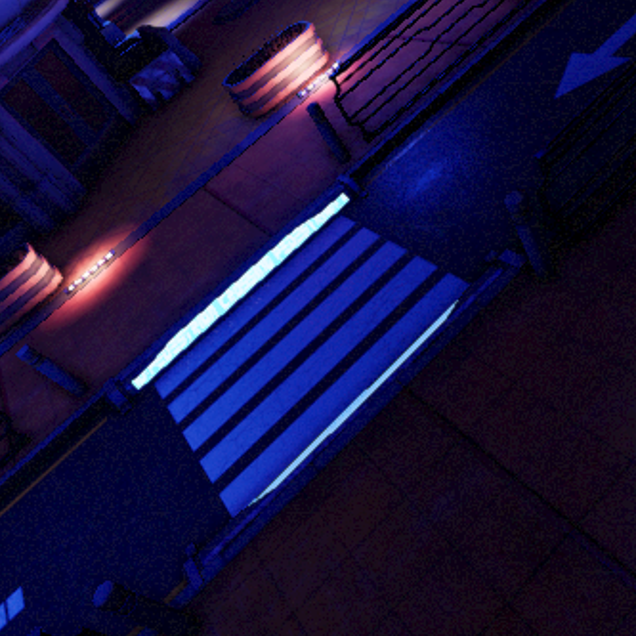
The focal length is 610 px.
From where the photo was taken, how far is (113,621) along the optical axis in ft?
22.5

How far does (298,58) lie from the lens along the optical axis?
44.1ft

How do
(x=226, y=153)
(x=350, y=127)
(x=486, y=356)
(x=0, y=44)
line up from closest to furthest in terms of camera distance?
1. (x=486, y=356)
2. (x=350, y=127)
3. (x=226, y=153)
4. (x=0, y=44)

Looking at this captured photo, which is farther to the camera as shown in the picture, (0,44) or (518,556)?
(0,44)

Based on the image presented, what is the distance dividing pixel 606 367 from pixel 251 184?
816 centimetres

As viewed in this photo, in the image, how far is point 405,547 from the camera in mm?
5210

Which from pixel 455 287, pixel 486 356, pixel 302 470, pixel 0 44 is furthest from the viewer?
pixel 0 44

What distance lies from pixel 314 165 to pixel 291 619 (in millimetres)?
7710

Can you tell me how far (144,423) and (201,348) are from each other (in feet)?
4.28

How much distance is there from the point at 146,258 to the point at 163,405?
3956 mm

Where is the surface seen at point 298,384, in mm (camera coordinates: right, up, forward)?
(-186, -844, 7717)

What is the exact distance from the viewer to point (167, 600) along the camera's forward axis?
21.8 feet

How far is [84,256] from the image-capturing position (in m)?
13.7

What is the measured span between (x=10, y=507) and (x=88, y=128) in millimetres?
10864

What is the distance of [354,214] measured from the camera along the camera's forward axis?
378 inches

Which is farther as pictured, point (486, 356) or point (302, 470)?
point (302, 470)

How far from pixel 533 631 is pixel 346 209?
7026 mm

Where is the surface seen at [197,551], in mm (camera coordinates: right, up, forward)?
(-1238, -2519, 6805)

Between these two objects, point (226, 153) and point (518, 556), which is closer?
point (518, 556)

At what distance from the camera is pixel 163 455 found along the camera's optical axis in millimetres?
8284

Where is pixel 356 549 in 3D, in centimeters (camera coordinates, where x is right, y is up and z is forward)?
(37, -211, 549)

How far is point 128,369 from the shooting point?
32.1ft

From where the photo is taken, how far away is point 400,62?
1196 centimetres
